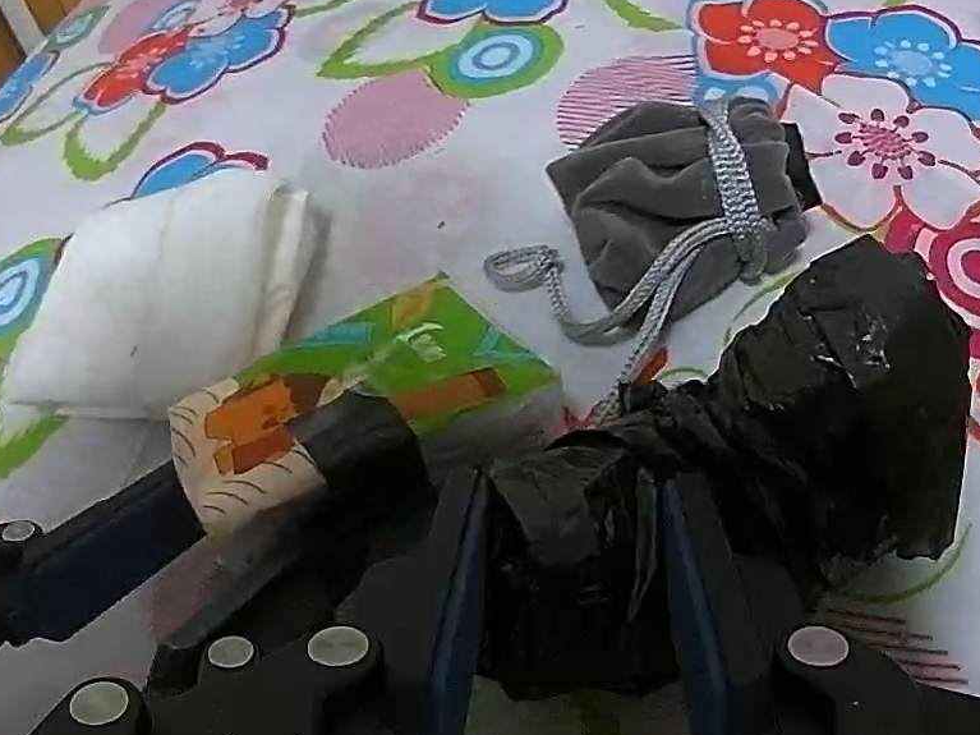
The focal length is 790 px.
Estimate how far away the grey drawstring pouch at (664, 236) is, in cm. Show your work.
Actual span: about 4.8 cm
Opposite edges: (594, 135), (708, 300)
Span in pixels = sqrt((708 - 594)^2 + (300 - 135)^2) = 201 px
Distance from the camera = focal length * actual span / span in pixels = 790 * 4.8 / 201 = 18.9 cm
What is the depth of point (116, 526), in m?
0.125
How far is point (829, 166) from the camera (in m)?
0.217
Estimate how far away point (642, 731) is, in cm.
12.9
